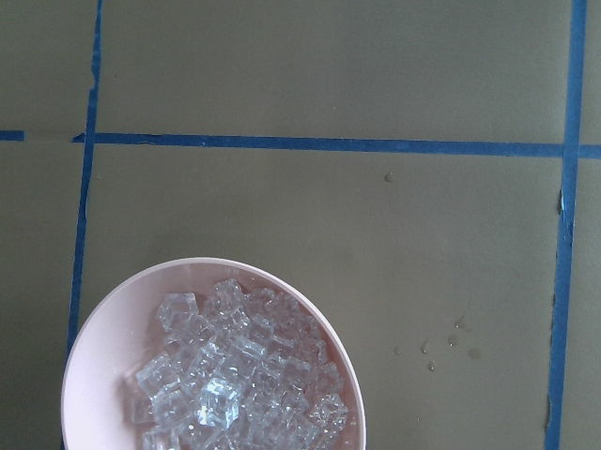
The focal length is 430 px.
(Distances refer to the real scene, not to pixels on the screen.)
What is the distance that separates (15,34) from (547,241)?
0.51m

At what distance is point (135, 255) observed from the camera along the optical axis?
1.280ft

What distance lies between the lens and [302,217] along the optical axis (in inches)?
14.18

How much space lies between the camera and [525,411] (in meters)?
0.32

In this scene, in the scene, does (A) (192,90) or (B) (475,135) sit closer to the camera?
(B) (475,135)

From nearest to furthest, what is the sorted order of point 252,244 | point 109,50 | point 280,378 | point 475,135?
point 280,378 < point 475,135 < point 252,244 < point 109,50

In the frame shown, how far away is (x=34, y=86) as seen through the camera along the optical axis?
1.367ft

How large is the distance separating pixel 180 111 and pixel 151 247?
0.12 metres

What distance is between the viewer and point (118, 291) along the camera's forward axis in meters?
0.28

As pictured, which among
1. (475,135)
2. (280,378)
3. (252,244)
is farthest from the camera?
(252,244)

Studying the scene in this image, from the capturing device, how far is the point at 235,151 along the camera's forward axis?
37.4cm

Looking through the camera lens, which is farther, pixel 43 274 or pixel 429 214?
pixel 43 274

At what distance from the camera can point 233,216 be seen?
0.37 m

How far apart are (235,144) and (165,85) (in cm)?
8.6

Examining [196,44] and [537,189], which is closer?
[537,189]

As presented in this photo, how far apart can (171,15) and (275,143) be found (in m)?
0.15

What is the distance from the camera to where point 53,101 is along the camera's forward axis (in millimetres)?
412

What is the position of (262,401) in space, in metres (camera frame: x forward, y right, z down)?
(0.311, -0.028, 0.128)

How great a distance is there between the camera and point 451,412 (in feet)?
1.09

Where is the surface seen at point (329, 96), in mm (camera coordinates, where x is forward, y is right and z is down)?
(359, 23, -106)

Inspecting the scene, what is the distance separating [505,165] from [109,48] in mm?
361

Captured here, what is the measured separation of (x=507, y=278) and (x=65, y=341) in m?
0.39

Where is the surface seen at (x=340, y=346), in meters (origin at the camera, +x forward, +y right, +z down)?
(0.257, 0.023, 0.073)
